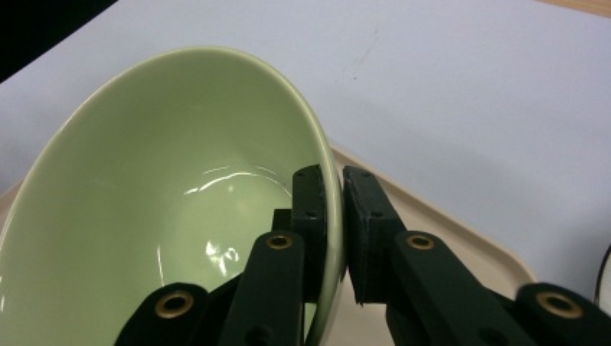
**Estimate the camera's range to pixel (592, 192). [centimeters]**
19.2

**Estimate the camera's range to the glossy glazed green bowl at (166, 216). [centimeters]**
13.4

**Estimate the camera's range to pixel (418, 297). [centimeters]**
5.7

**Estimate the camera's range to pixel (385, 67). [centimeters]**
27.4

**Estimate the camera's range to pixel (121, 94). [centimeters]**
11.2

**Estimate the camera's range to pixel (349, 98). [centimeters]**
26.5

